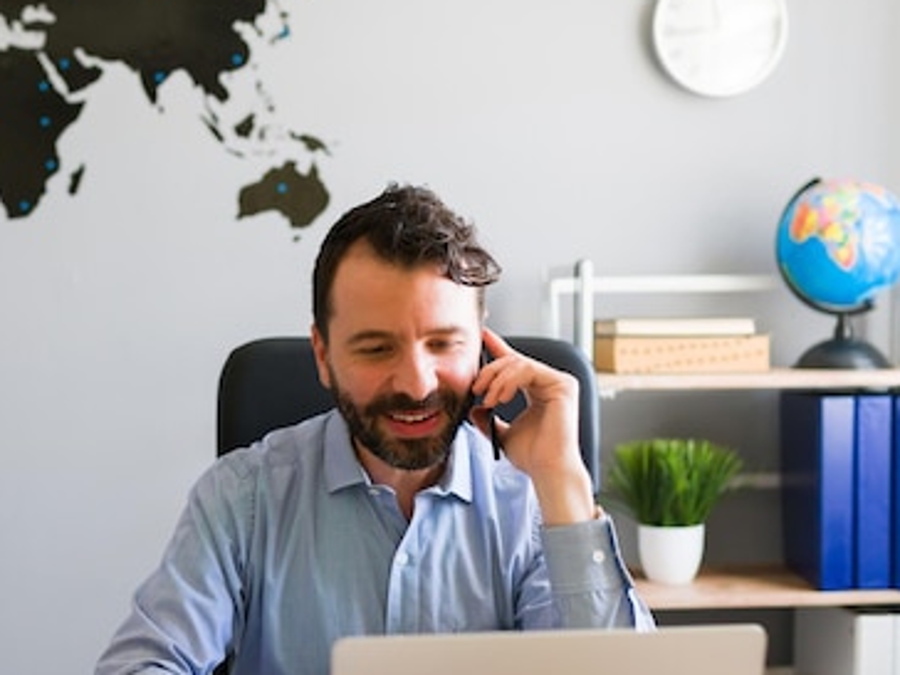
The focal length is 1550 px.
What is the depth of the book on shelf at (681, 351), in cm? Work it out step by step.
Opposite edges: (594, 357), (770, 353)
Actual size: about 28.5 cm
Size in pixels = sqrt((770 - 594)^2 + (357 - 353)^2) = 176 px
Depth = focal length * actual size / size in pixels = 1550 * 28.5 / 176 = 251.0 cm
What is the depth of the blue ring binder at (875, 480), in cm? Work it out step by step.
Opposite edges: (874, 394), (871, 589)
Actual size: about 31.6 cm
Size in pixels = sqrt((874 - 871)^2 + (589 - 394)^2) = 195 px
Depth = focal length * actual size / size in pixels = 1550 * 31.6 / 195 = 251.2 cm
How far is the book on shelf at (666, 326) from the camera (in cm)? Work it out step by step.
Opposite edges: (594, 327), (756, 326)
Actual size: about 26.6 cm
Size in pixels = sqrt((756 - 594)^2 + (327 - 326)^2) = 162 px
Depth = focal length * actual size / size in pixels = 1550 * 26.6 / 162 = 254.5 cm
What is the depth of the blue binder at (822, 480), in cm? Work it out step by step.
Opposite edges: (818, 392), (818, 589)
Actual size: about 31.9 cm
Size in pixels = 589 - 392 = 197 px
Depth = focal length * actual size / size in pixels = 1550 * 31.9 / 197 = 251.0 cm
